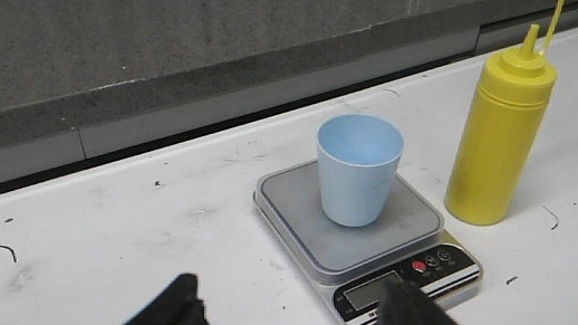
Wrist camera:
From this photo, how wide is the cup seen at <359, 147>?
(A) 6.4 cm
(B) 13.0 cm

(A)

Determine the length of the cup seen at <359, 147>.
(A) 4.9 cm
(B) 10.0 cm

(B)

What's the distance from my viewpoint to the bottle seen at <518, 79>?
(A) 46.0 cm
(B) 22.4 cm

(A)

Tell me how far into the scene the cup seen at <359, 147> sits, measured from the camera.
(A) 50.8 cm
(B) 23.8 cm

(A)

